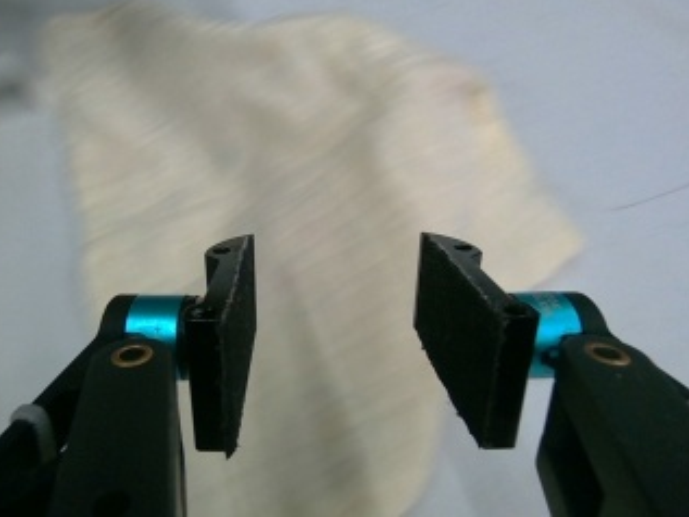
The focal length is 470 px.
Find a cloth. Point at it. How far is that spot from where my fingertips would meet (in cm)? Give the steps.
Where the fingertips would meet: pixel (325, 283), depth ≈ 11.2 cm
Cloth: pixel (296, 131), depth ≈ 25.1 cm
Forward = object depth − fingertip depth = 25.1 − 11.2 = 13.9 cm
Right of the fingertips ≈ -0.4 cm
Down from the fingertips ≈ -7.3 cm
Straight-line distance = √(forward² + right² + down²) = √(13.9² + (-0.4)² + (-7.3)²) = 15.7 cm
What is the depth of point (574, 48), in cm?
29.8
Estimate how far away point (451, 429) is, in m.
0.163
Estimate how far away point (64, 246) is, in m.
0.209
